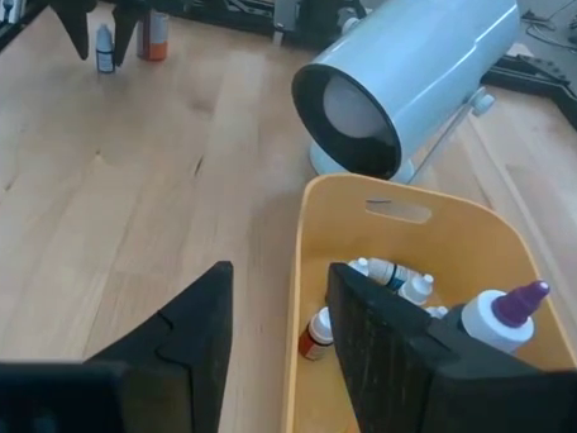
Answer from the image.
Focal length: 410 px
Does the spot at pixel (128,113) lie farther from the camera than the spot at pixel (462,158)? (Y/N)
N

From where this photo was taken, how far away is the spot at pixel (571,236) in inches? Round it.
The depth at the spot at pixel (571,236) is 17 in.

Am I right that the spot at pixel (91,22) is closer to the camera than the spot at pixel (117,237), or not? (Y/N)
N

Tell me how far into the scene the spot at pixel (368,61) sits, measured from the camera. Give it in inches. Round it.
The spot at pixel (368,61) is at a depth of 11 in.

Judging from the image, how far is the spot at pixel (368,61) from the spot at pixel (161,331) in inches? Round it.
The direct distance between the spot at pixel (368,61) and the spot at pixel (161,331) works out to 10 in.

